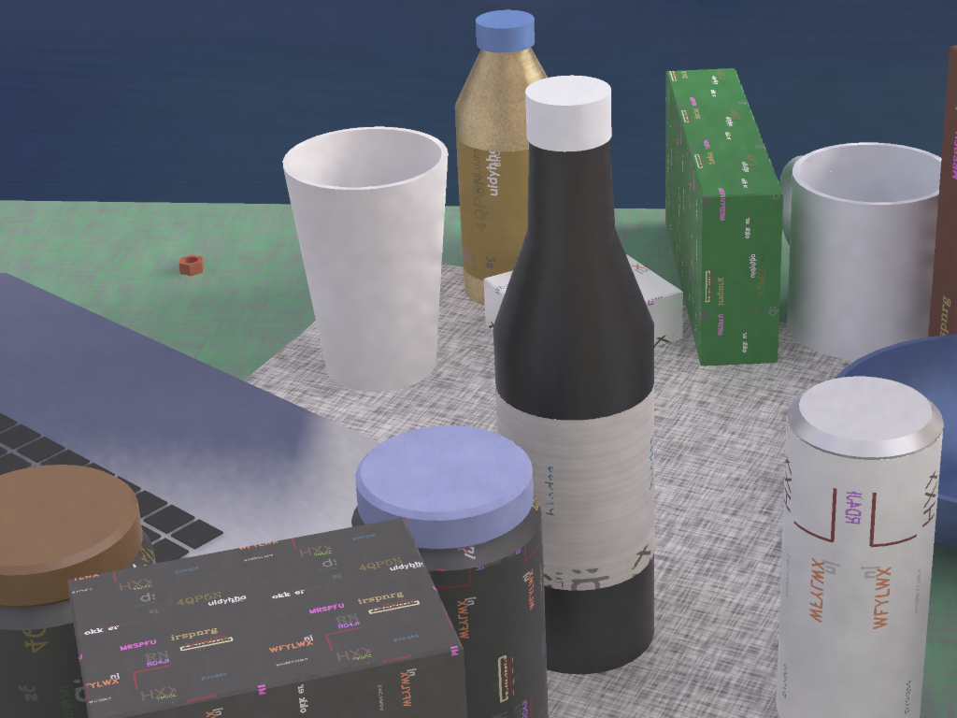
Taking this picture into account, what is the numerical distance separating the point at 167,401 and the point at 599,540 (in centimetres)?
29.5

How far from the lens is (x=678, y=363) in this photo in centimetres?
98.3

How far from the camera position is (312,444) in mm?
903

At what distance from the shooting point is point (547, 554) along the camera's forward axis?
737mm

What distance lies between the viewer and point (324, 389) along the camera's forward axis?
0.974 metres

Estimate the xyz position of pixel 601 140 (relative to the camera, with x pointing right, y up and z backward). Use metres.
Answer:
(0.043, 0.076, -0.676)

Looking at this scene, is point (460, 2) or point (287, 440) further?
point (460, 2)

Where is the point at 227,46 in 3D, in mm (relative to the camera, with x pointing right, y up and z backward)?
(-172, 214, -1325)

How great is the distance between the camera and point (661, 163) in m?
1.325

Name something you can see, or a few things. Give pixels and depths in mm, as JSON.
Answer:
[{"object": "cup", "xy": [372, 250], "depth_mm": 924}, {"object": "can", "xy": [857, 549], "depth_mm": 663}]

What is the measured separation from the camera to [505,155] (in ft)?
3.289

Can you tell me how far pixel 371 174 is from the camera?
3.221ft

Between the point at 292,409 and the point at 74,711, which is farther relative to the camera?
the point at 292,409

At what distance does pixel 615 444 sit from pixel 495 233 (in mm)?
328

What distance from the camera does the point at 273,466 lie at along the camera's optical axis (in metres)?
0.887

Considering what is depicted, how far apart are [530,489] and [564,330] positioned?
0.229 ft

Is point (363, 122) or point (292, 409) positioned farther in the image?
point (363, 122)

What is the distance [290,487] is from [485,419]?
116mm
